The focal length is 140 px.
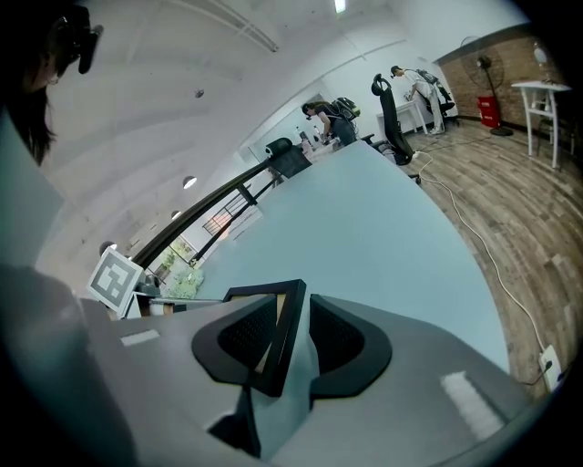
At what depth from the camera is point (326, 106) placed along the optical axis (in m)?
1.38

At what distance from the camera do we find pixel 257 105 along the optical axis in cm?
259.2

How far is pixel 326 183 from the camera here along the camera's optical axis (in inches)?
15.89

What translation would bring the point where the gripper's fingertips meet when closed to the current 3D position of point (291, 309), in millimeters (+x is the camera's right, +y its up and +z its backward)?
(6, -23, -10)

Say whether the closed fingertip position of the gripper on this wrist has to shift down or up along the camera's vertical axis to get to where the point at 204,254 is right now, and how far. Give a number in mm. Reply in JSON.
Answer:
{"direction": "down", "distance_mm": 101}

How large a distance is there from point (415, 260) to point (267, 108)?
3884 mm

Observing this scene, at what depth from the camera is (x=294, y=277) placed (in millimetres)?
177

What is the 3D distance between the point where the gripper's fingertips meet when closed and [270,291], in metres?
0.05

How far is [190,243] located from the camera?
16.453ft

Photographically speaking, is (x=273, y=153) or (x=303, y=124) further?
(x=303, y=124)

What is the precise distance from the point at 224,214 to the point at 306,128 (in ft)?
14.27

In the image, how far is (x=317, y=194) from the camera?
37.3 centimetres

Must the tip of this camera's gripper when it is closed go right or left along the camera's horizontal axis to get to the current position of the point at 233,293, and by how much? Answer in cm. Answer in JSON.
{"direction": "left", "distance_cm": 8.6}

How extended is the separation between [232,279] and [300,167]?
1363mm

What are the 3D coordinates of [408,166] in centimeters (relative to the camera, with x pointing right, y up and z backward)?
(153.5, 81.5, -140.1)

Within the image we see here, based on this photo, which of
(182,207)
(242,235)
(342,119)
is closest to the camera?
(242,235)

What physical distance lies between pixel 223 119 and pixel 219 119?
117 millimetres

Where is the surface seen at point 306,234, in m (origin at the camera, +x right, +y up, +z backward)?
(0.025, -0.012, -0.244)

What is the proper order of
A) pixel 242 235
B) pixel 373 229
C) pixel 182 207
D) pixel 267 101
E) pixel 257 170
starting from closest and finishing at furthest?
pixel 373 229, pixel 242 235, pixel 257 170, pixel 267 101, pixel 182 207

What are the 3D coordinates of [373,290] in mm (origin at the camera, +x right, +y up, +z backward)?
(71, -54, -103)

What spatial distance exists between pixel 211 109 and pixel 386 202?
4582 millimetres

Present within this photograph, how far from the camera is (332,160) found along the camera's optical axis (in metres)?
0.61

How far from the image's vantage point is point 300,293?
13.1cm

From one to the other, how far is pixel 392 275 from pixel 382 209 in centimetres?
10.5

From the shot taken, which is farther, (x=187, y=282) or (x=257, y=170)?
(x=257, y=170)

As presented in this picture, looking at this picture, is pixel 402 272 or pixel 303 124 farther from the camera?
pixel 303 124

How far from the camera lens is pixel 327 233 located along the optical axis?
21.2 centimetres
